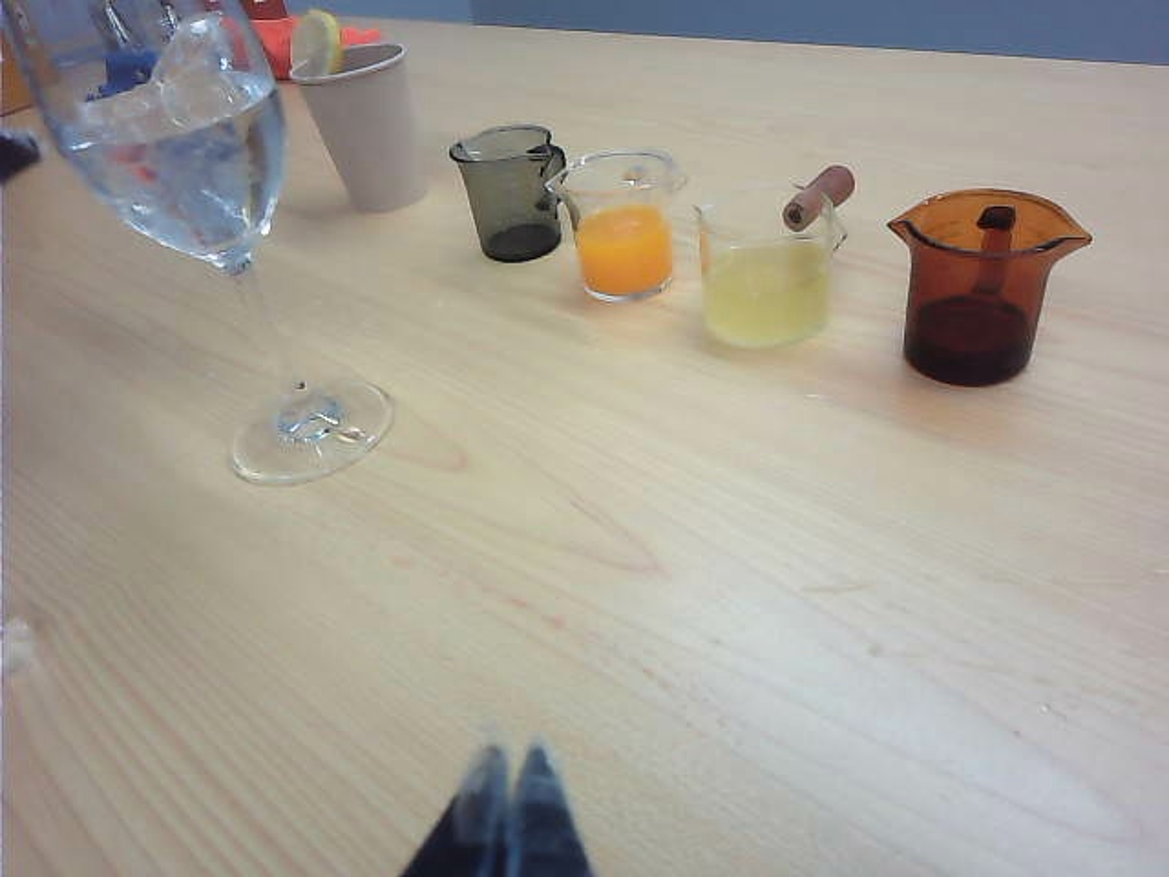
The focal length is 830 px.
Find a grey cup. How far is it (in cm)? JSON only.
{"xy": [512, 194], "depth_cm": 46.3}
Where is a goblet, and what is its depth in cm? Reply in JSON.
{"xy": [176, 147], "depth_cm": 27.6}
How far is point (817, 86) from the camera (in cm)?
65.2
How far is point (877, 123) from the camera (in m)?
0.574
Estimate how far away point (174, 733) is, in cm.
26.5
